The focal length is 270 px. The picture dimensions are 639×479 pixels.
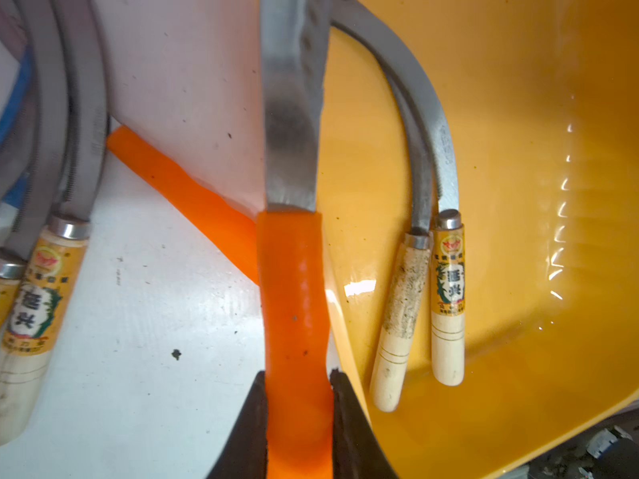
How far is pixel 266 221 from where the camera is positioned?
0.069 meters

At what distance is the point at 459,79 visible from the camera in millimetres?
188

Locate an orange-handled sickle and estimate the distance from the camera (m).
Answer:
[292,270], 0.071 m

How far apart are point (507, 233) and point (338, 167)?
15.6 cm

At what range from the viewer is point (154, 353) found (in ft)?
0.577

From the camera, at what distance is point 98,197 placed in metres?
0.143

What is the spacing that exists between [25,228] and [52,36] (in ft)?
0.307

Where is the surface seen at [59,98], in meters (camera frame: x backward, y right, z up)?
(-0.124, -0.134, 0.068)

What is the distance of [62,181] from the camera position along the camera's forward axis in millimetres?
135

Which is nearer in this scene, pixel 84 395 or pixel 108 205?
pixel 108 205

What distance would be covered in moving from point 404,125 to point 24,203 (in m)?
0.228

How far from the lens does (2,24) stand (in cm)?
11.2

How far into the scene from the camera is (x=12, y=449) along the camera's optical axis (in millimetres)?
161

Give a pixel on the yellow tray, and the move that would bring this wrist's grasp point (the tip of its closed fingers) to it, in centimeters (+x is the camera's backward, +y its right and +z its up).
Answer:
(533, 186), offset (-13.5, 17.8, 8.9)

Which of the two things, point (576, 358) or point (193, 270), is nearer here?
point (193, 270)

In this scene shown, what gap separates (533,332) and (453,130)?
20.0cm

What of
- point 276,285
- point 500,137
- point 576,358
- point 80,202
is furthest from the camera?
point 576,358

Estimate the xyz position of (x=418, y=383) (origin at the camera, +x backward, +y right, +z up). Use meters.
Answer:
(-0.244, 0.085, -0.118)

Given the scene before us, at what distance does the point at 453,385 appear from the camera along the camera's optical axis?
9.34 inches
